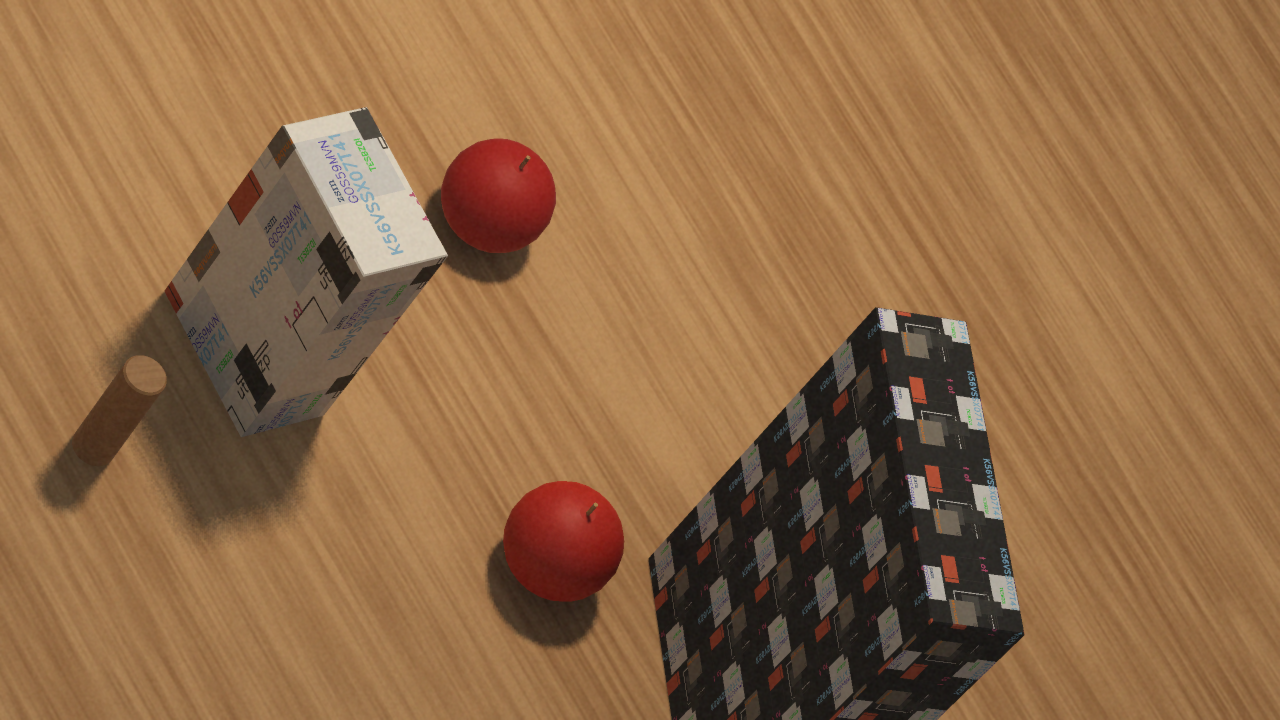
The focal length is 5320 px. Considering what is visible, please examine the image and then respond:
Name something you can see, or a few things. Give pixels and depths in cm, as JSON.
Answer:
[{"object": "cylinder", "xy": [119, 410], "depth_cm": 280.9}]

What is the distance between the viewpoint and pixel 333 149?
2.82m

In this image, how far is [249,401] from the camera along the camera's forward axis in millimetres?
2891

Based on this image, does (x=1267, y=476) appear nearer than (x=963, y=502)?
No

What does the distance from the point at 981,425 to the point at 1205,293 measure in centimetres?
55.9

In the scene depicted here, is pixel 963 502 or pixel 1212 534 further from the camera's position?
pixel 1212 534

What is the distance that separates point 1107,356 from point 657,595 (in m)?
0.40

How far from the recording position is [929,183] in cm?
324.6

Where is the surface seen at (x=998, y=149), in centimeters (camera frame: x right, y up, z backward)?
(22.2, 13.0, -328.9)

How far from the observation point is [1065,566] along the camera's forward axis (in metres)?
3.13

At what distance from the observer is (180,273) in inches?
114.88

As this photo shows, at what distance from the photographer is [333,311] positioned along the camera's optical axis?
2810 millimetres

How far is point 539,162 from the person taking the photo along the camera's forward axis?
3032mm

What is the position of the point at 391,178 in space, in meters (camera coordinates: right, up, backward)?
(-0.132, 0.096, -2.826)

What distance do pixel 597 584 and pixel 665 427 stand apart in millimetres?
162

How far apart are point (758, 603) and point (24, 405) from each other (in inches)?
16.07

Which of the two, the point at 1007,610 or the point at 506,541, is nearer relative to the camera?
the point at 1007,610

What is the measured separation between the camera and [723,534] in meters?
2.91
